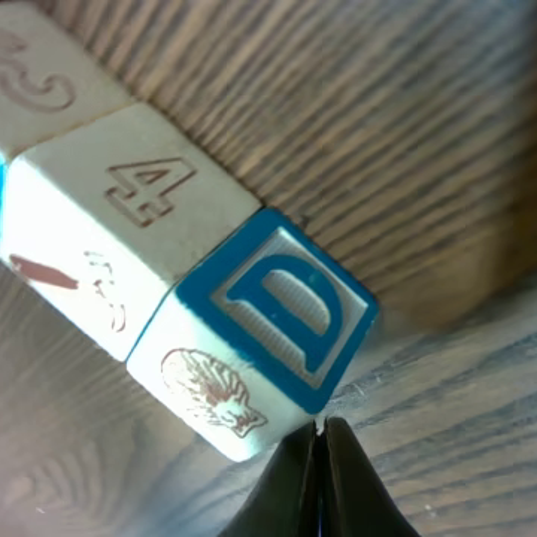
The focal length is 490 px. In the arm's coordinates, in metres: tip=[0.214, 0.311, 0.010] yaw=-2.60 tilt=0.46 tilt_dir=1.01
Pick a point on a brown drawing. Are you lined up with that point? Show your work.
Brown drawing: at (200, 378)
Going straight down, the gripper lands at: (354, 370)
Offset right in the picture ≈ -0.017 m
Offset up in the picture ≈ 0.021 m
Picture right, in the arm's axes = (cos(yaw), sin(yaw)) = (cos(-2.60), sin(-2.60)) = (-0.857, -0.516)
Picture up, in the arm's axes = (-sin(yaw), cos(yaw)) = (0.516, -0.857)
Move = offset right × picture right + offset up × picture up = -0.017 × (-0.857, -0.516) + 0.021 × (0.516, -0.857) = (0.025, -0.009) m
New position = tip + move = (0.214, 0.311) + (0.025, -0.009) = (0.239, 0.302) m
Length of the move = √(0.025² + (-0.009)²) = 0.027 m
Lined up (within 0.02 m)? 0.027 ≥ 0.02, so no
